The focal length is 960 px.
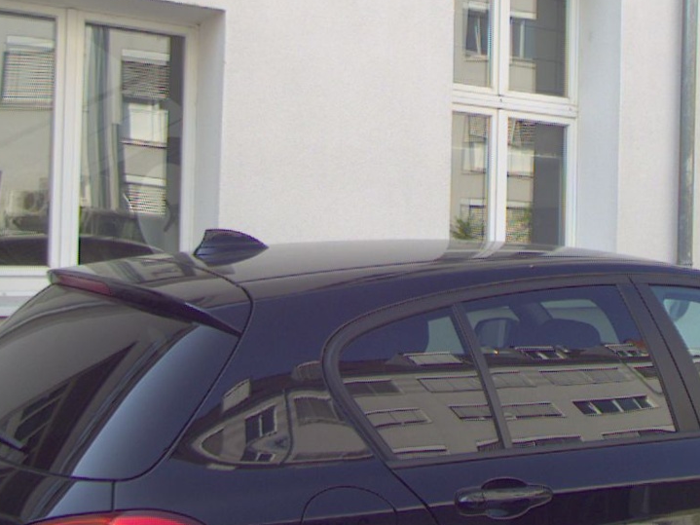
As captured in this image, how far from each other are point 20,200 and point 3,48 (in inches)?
164

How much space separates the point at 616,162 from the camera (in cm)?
630

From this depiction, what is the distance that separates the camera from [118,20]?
5.00 metres

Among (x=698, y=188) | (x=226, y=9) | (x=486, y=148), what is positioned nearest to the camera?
(x=226, y=9)

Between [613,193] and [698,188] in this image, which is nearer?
[613,193]

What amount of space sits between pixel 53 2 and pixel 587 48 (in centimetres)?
353

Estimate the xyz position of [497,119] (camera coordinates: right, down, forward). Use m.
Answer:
(0.98, -0.91, 6.27)

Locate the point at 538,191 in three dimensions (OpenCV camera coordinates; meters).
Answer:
(1.51, -0.55, 7.62)

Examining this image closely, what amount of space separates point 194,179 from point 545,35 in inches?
139

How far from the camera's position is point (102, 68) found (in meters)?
8.84

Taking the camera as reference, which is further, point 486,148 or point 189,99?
point 486,148

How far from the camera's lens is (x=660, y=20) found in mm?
6460

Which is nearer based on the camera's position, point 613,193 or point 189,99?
point 189,99

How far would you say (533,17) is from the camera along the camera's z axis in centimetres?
746

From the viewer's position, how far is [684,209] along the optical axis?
21.9ft

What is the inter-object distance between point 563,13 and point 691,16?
3.06 feet

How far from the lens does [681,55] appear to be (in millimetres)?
6420

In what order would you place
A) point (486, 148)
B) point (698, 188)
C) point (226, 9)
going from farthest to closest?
1. point (698, 188)
2. point (486, 148)
3. point (226, 9)

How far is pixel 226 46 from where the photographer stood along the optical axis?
4860 mm

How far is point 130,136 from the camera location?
29.2ft

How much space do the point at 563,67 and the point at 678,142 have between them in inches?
36.2

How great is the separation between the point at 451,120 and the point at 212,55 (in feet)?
6.41

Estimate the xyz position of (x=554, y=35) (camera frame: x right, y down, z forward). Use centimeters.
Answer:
(146, -156, 677)
